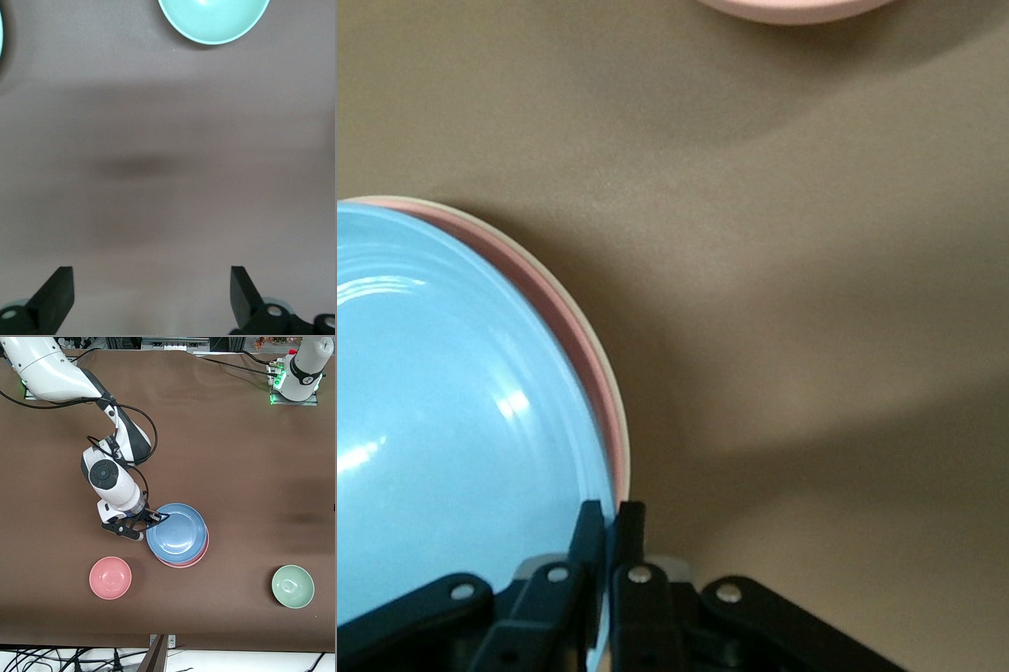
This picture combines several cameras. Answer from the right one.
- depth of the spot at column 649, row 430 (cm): 22.3
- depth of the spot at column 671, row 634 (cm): 9.1
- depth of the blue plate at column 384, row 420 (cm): 16.6
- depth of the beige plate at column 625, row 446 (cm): 16.9
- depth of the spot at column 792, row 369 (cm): 20.8
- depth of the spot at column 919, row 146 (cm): 18.9
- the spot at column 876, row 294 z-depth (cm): 19.8
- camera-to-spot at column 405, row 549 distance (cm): 16.8
